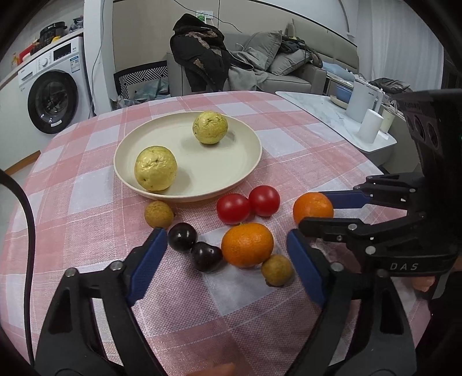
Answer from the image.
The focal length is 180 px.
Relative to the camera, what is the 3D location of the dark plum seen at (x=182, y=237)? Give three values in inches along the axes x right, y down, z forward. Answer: (-1.4, 1.8, 5.3)
